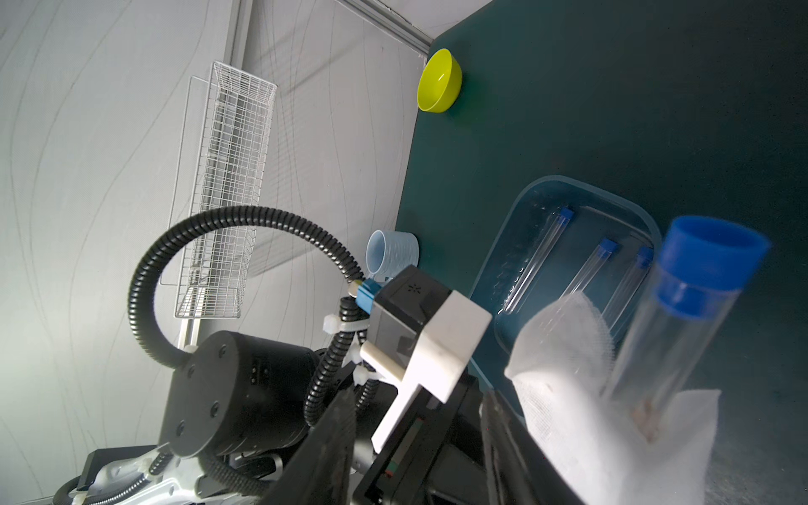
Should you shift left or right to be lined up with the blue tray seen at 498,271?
right
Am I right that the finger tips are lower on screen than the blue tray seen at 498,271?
yes
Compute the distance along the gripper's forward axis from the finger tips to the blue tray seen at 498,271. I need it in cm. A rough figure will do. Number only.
27
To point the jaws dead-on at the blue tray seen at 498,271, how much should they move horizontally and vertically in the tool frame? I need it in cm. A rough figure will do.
12 right, 11 down
